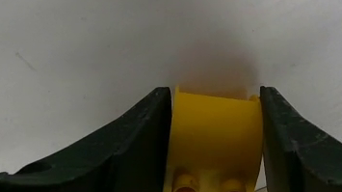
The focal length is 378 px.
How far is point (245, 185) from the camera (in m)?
0.130
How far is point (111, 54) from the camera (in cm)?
14.5
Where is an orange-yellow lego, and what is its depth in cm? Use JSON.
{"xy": [211, 174], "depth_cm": 12.8}
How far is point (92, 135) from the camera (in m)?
0.096
